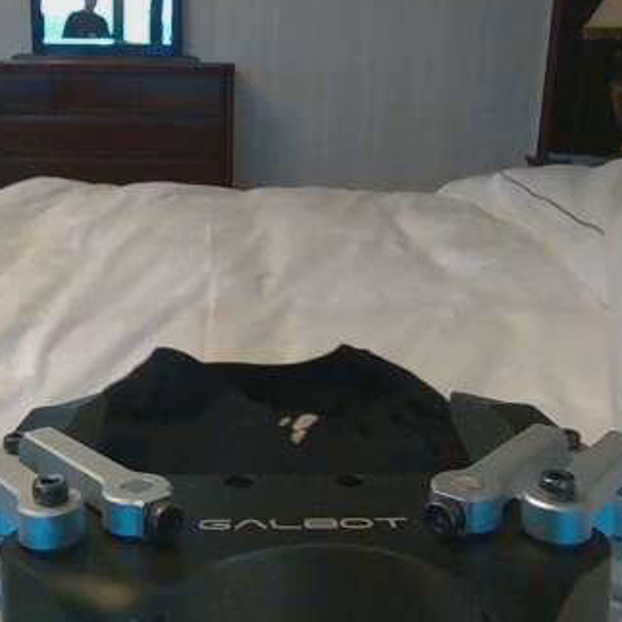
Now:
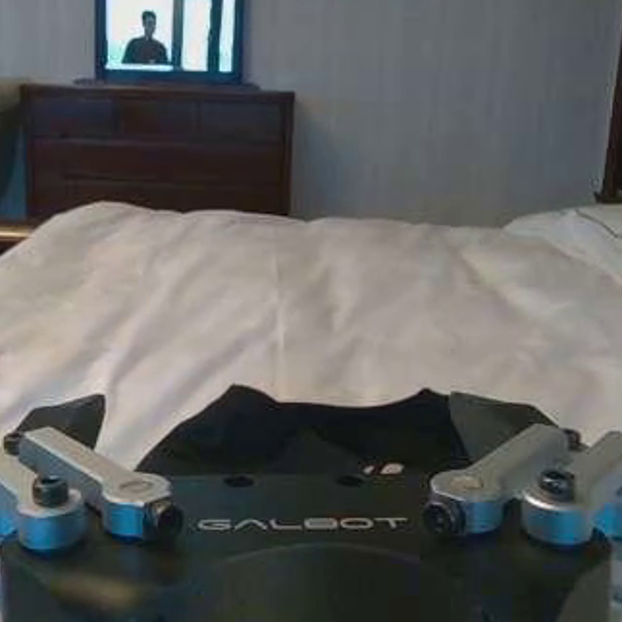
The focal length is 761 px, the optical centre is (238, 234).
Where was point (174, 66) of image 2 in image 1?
[115, 39]
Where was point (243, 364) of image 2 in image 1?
[172, 329]
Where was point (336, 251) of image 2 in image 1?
[270, 219]
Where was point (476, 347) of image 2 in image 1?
[400, 305]
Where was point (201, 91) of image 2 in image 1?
[140, 64]
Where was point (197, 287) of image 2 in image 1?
[131, 258]
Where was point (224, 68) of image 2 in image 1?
[166, 40]
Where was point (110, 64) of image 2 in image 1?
[48, 38]
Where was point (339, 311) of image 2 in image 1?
[271, 275]
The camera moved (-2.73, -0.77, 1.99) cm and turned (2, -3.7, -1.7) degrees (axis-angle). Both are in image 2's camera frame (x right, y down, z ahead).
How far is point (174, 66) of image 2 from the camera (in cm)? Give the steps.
In image 1: (115, 39)
Lens distortion: small
Without the rotation = (115, 39) rotated by (-2, 3.7, 1.7) degrees = (171, 66)
Shift in x = 171 − 174 = -3 px, too small to triangulate
Estimated depth ≈ 357.0 cm
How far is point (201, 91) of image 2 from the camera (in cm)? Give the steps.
In image 1: (140, 64)
Lens distortion: small
Without the rotation = (140, 64) rotated by (-2, 3.7, 1.7) degrees = (195, 91)
Shift in x = 195 − 201 = -6 px, too small to triangulate
Estimated depth ≈ 315.8 cm
